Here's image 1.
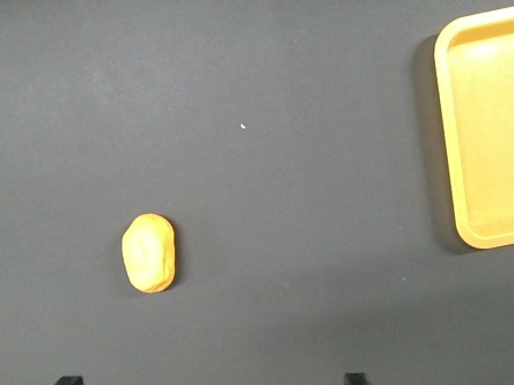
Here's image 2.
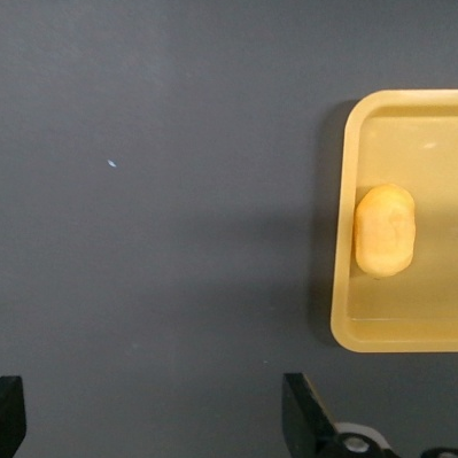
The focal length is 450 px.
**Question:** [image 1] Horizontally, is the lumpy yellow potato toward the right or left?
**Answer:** left

